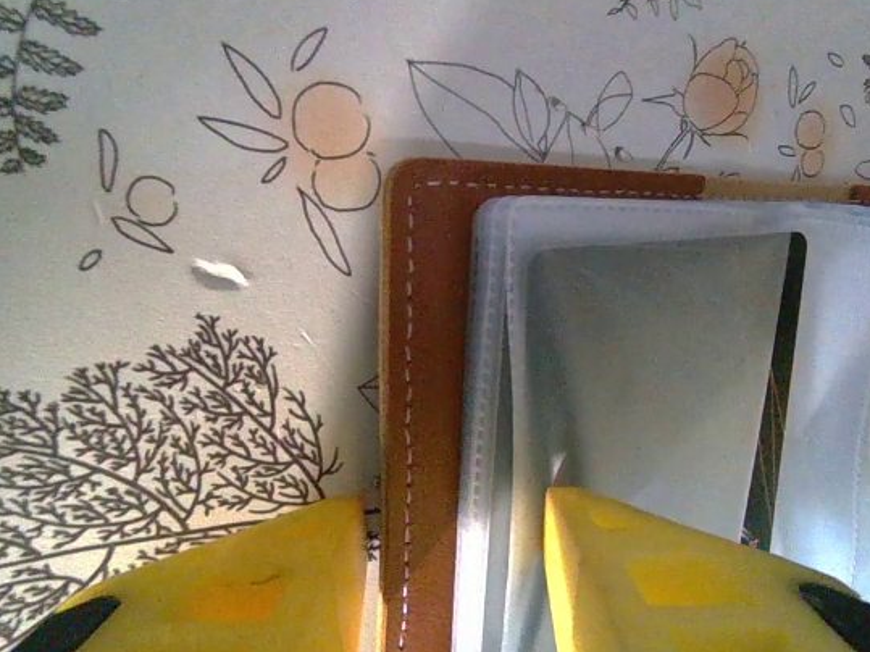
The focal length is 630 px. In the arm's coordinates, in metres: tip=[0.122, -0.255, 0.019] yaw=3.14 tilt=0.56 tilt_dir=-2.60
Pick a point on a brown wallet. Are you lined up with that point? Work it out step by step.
Brown wallet: at (425, 389)
Going straight down, the gripper lands at: (454, 522)
Error right in the image: about -0.003 m
Error up in the image: about 0.021 m
Image right, in the arm's axes = (cos(yaw), sin(yaw)) = (cos(3.14), sin(3.14)) = (-1.000, 0.002)
Image up, in the arm's axes = (-sin(yaw), cos(yaw)) = (-0.002, -1.000)
Move = error right * image right + error up * image up = -0.003 * (-1.000, 0.002) + 0.021 * (-0.002, -1.000) = (0.003, -0.021) m
Target = tip + move = (0.122, -0.255) + (0.003, -0.021) = (0.125, -0.276) m
Distance to move = sqrt(0.003^2 + (-0.021)^2) = 0.021 m
Lined up (within 0.02 m)? 0.021 >= 0.02, so no
